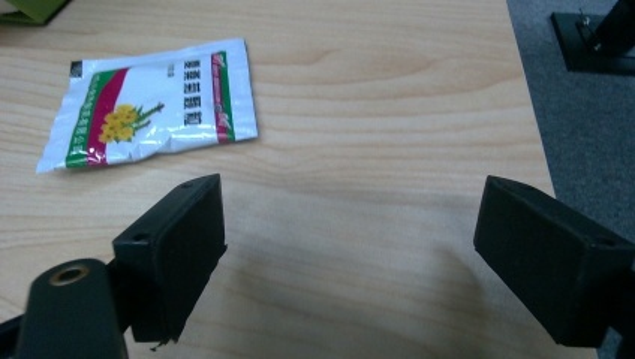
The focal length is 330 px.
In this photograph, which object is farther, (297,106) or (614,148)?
(614,148)

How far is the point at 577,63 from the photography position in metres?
1.001

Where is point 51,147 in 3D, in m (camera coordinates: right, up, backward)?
(-0.105, 0.013, -0.128)

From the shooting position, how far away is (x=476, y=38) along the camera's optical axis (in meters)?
0.168

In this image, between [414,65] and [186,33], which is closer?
[414,65]

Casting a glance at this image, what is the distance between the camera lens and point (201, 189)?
8.2 cm

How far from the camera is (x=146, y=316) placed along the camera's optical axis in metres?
0.064

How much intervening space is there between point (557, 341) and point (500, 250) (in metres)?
0.022

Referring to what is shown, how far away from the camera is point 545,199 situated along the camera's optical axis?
0.077 m

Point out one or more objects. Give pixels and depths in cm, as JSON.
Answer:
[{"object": "sachet", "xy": [153, 105], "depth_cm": 13.7}]

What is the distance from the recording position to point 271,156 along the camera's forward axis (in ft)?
0.433

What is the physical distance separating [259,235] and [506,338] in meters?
0.082

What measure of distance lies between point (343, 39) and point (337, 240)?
111mm

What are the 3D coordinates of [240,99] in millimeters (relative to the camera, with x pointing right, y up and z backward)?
(-34, 35, -143)

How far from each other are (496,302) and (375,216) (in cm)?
4.6

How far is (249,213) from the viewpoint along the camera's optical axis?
0.119m

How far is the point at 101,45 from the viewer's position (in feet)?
0.578

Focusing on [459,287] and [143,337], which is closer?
[143,337]
